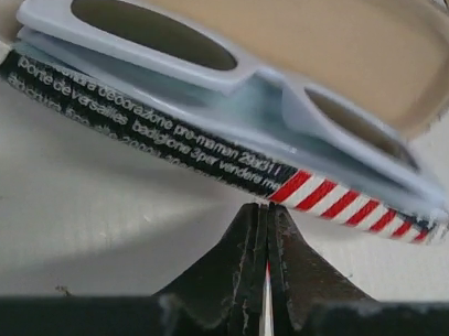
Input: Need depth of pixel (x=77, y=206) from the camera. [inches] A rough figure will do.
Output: 6 in
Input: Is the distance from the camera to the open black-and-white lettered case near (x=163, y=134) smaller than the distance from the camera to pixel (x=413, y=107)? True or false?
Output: true
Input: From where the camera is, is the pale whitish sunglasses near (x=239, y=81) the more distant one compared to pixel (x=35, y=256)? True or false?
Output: false
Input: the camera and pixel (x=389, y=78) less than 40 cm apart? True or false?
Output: true
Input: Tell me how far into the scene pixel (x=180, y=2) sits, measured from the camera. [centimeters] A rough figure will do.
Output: 16 cm
